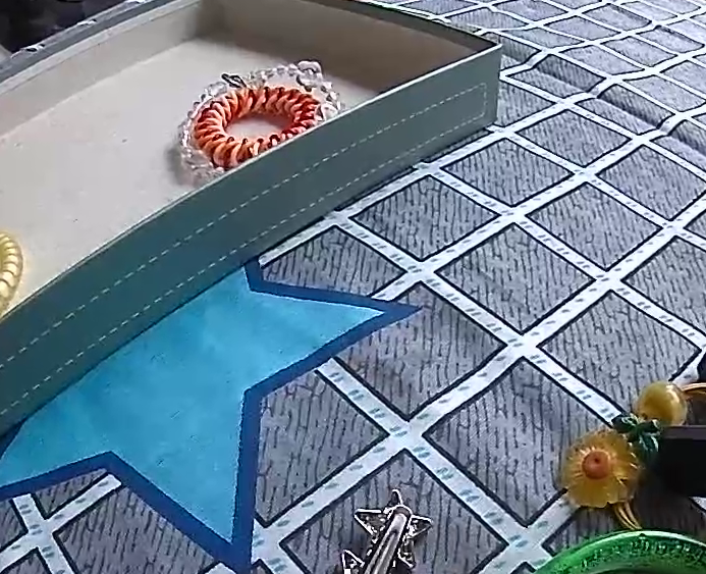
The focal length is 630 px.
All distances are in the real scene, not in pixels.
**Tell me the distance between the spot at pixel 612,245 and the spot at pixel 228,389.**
13.1 cm

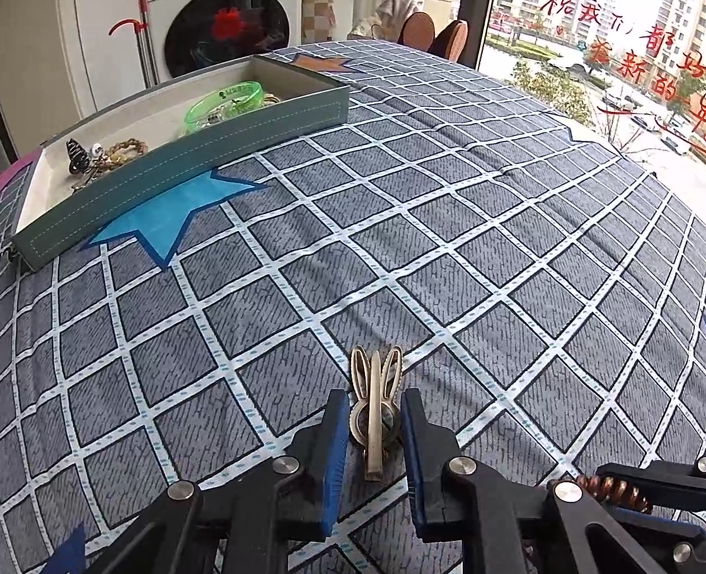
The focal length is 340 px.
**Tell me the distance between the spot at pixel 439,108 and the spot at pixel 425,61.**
23.5 cm

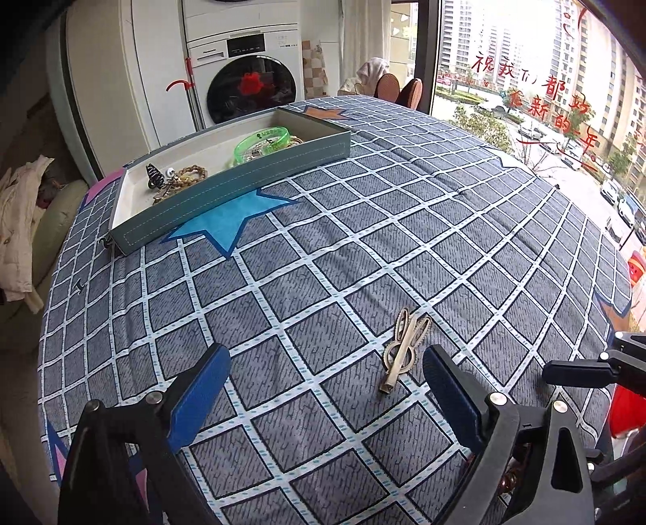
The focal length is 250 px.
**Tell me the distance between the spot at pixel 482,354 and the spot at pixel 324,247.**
13.6 cm

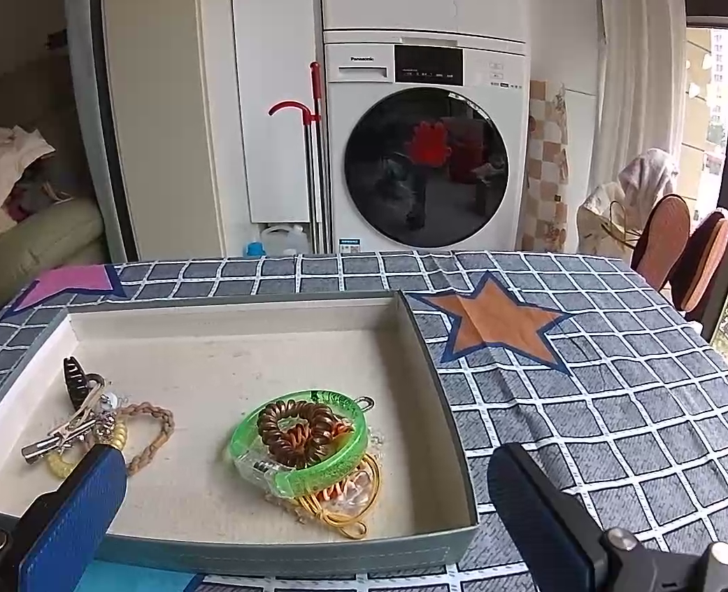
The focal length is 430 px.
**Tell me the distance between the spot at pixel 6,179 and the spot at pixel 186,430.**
105.8 cm

